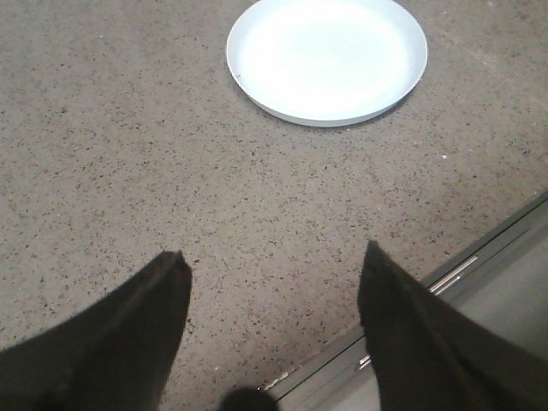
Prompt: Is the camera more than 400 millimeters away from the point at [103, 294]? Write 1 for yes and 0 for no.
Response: 0

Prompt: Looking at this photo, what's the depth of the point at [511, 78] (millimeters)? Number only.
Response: 384

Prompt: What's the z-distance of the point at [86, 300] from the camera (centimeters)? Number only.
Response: 29.0

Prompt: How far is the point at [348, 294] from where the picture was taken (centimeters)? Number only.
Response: 28.4

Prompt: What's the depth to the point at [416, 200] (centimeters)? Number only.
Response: 32.0

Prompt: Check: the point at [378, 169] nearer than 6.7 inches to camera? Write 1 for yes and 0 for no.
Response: 0

